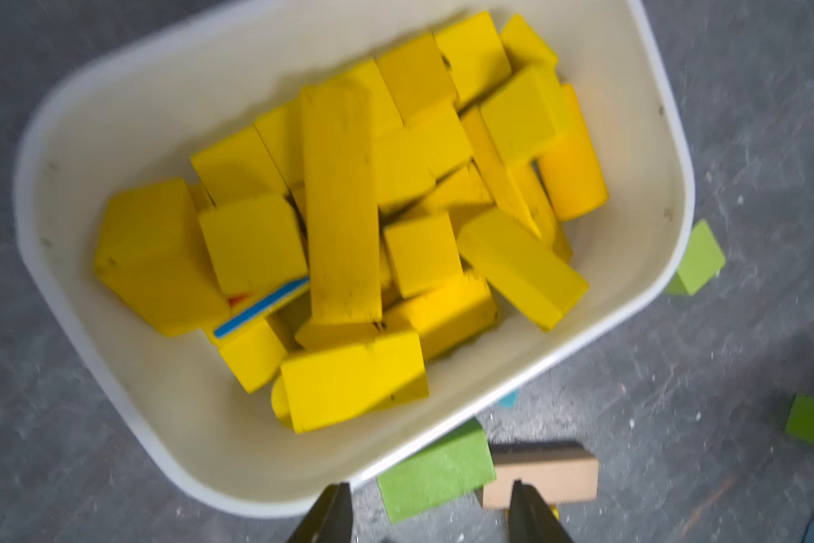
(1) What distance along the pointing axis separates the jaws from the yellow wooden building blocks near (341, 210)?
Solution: 9.1 centimetres
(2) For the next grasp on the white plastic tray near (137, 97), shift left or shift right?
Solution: Left
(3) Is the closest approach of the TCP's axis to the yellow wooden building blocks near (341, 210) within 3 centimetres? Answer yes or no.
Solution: No
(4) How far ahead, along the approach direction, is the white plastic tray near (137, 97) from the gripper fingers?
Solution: 8.2 centimetres
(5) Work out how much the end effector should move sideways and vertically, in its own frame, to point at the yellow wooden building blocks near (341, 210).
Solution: 3.6 centimetres left, 5.0 centimetres up
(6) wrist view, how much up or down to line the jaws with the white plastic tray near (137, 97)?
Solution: 9.0 centimetres up
